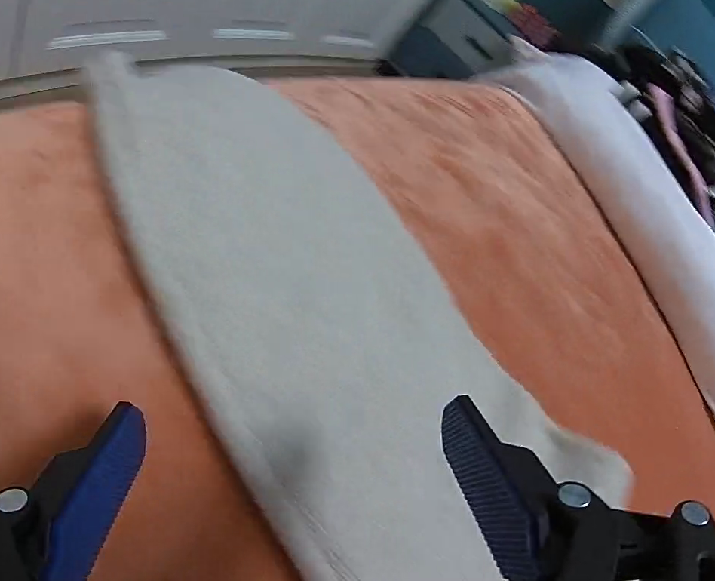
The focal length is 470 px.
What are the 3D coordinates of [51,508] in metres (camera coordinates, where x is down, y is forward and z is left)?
(0.039, 0.062, 0.052)

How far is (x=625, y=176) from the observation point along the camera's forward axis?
643mm

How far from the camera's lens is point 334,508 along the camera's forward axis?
0.148 m

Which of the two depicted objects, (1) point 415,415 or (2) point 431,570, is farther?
(1) point 415,415

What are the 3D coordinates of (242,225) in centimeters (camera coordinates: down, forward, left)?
(-2.7, 18.5, 4.7)

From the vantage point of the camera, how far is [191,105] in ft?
0.671

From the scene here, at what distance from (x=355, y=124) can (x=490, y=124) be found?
0.904ft

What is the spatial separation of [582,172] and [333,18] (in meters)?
0.885

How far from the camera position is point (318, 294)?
0.192m

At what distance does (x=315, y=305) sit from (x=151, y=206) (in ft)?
0.250

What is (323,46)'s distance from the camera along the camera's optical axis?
1.266m

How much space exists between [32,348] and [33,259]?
0.108 feet

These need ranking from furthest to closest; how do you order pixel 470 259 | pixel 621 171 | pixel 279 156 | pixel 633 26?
pixel 633 26 → pixel 621 171 → pixel 470 259 → pixel 279 156

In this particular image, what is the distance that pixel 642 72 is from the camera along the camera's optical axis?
0.850 meters

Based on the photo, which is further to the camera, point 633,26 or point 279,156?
point 633,26

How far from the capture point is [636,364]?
449mm

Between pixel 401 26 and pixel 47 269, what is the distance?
5.212 ft

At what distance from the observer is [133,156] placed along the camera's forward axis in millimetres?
170

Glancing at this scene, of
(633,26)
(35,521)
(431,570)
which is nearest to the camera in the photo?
(35,521)

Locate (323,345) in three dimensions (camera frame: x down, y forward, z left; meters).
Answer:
(0.021, 0.180, 0.013)

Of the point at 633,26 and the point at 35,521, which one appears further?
the point at 633,26

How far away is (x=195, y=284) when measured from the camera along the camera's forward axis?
15.9 cm

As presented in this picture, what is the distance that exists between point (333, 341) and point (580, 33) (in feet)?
5.864
